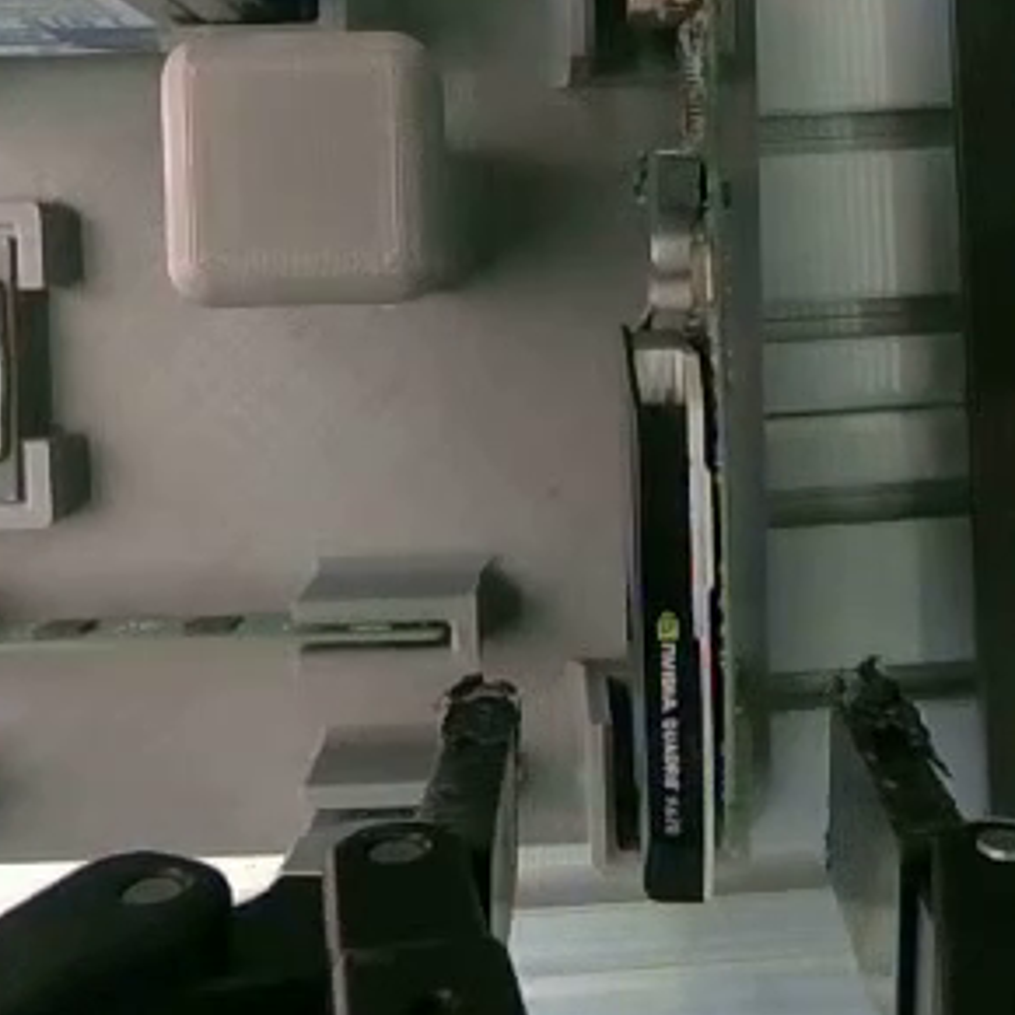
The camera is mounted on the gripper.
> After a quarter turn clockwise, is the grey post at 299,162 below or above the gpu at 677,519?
above
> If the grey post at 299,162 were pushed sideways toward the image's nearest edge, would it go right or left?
left
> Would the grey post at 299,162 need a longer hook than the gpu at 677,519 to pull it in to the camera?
no
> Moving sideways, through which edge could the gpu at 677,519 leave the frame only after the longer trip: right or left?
left
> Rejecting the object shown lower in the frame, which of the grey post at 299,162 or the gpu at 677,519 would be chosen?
the grey post
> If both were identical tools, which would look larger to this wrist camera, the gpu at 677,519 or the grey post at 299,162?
the grey post
